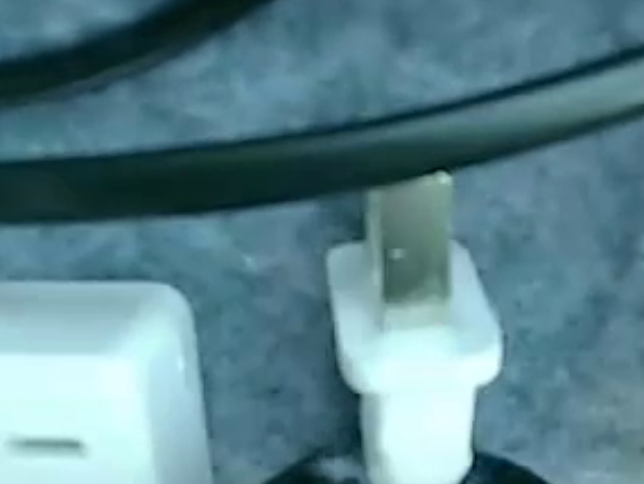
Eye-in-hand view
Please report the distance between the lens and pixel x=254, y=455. Roughly 12.3cm
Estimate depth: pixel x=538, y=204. Roughly 10.4cm
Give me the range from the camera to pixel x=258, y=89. Roughly 10.5cm
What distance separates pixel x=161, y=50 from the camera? Roughly 10.4cm
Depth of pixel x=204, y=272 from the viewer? Roughly 11.4cm
